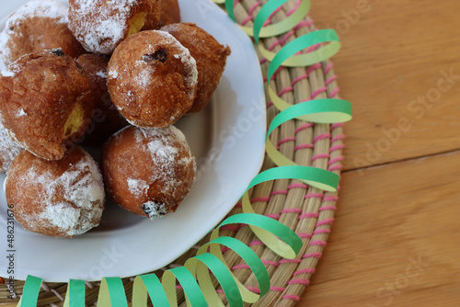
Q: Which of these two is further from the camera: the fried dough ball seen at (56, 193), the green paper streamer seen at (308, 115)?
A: The green paper streamer
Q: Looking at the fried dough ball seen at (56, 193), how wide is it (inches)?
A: 1.8 in
